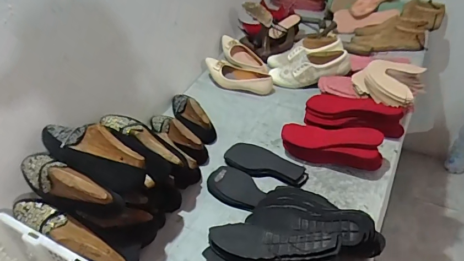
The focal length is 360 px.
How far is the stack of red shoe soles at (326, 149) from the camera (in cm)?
89.1
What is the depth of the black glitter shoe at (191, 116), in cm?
105.1
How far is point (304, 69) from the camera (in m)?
1.09
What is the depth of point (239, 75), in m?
1.14
